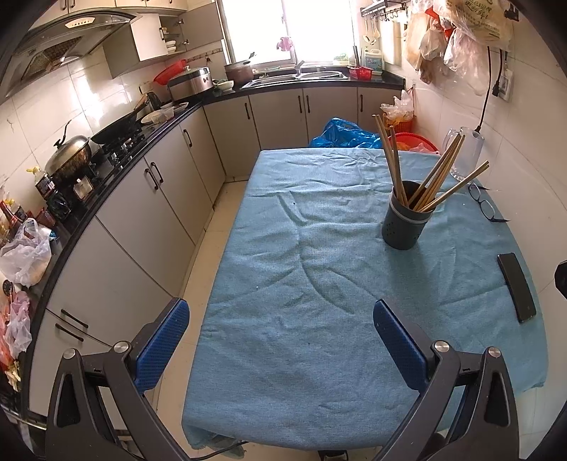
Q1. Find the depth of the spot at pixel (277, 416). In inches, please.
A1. approx. 8.2 in

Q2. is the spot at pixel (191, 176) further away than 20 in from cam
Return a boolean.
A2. true

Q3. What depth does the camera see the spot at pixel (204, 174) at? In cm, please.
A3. approx. 143.8 cm

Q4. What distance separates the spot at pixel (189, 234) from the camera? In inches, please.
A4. approx. 50.1 in

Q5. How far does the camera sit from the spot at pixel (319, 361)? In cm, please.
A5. approx. 25.7 cm

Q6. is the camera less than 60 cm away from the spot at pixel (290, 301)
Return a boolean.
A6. true

